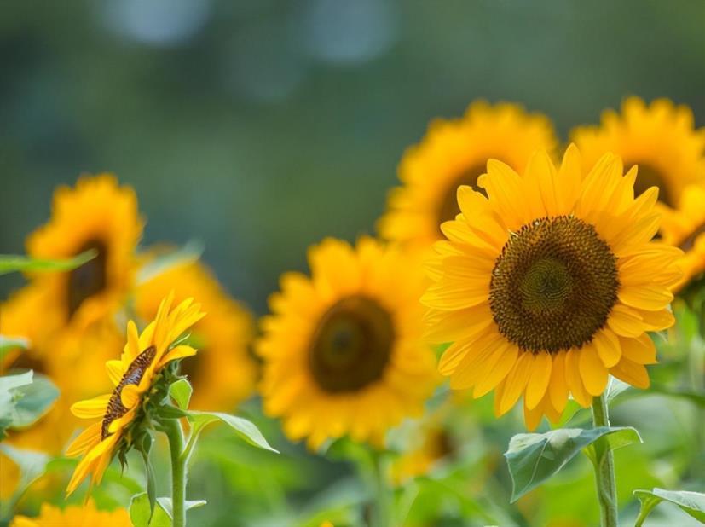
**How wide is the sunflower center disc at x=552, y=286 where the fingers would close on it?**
2.7 in.

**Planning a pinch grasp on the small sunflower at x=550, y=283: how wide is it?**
5.8 in.

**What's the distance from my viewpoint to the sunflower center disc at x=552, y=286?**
41.9 in.

